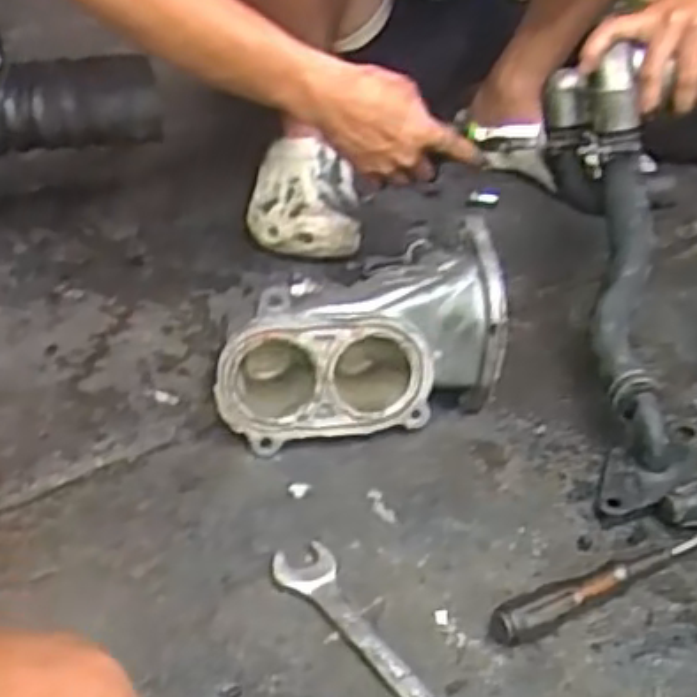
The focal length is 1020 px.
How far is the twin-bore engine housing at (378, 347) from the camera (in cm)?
83.3
